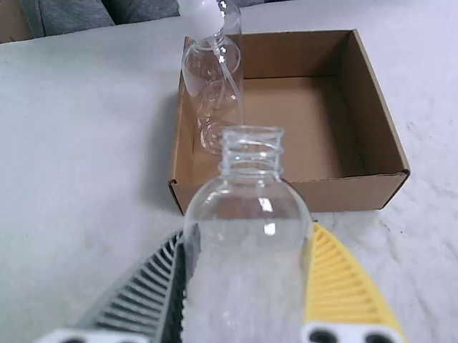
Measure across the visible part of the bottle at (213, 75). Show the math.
Actual size ≈ 4.3 cm
Opposite edges: (183, 77), (242, 74)
Size in the image = √((242 - 183)² + (77 - 74)²) = 59 px
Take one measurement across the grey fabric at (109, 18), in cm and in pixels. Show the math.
Actual size ≈ 15.3 cm
Opposite edges: (27, 18), (157, 18)
Size in the image = 157 - 27 = 130 px
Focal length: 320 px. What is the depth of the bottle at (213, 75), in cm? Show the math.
Distance from the camera = focal length · actual size / size in the image = 320 · 4.3 / 59 = 23.3 cm
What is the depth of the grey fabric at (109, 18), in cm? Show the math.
Distance from the camera = focal length · actual size / size in the image = 320 · 15.3 / 130 = 37.7 cm
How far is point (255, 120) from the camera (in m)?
0.29
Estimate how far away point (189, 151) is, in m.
0.26
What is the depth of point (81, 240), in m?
0.24
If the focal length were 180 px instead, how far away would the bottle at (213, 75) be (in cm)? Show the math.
Distance from the camera = focal length · actual size / size in the image = 180 · 4.3 / 59 = 13.1 cm
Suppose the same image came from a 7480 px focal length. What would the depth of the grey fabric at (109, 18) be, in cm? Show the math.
Distance from the camera = focal length · actual size / size in the image = 7480 · 15.3 / 130 = 880.3 cm
